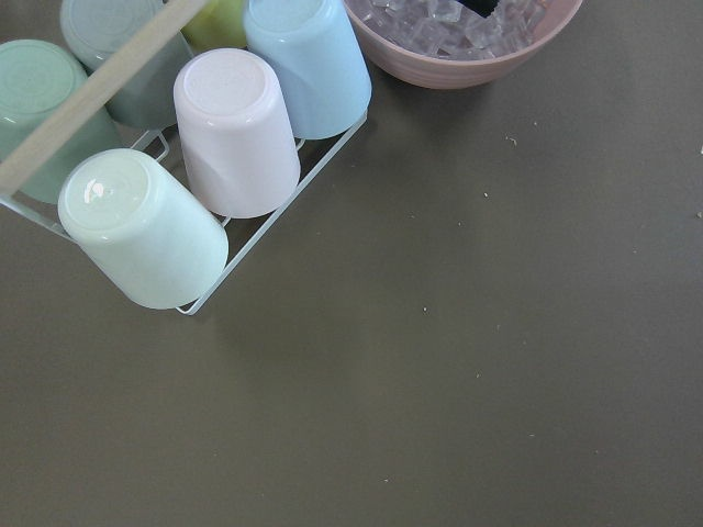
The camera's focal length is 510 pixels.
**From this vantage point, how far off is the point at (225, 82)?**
28.0 cm

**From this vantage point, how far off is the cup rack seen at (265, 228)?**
42.9 cm

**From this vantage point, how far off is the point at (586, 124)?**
44.9 cm

